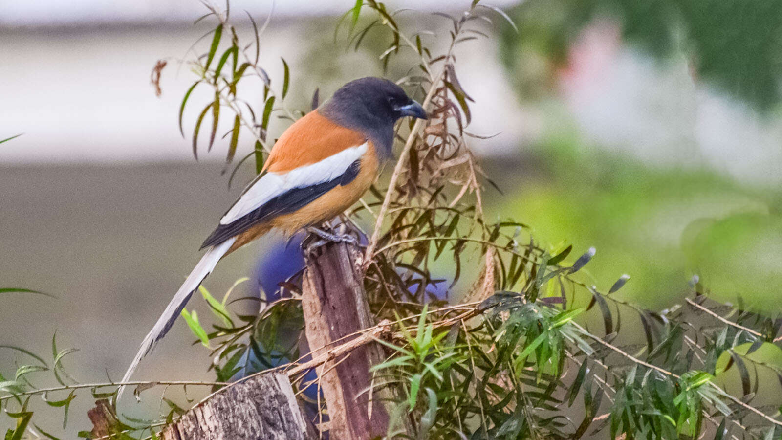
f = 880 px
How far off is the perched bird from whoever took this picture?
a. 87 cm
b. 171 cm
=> a
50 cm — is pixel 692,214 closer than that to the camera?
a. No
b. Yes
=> a
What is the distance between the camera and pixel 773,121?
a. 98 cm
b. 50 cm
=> a
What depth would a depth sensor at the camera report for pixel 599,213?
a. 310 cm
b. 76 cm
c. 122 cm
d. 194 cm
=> c
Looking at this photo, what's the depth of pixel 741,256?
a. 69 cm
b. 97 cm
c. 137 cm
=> b
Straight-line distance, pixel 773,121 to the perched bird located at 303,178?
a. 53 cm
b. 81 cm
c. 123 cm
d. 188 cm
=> a
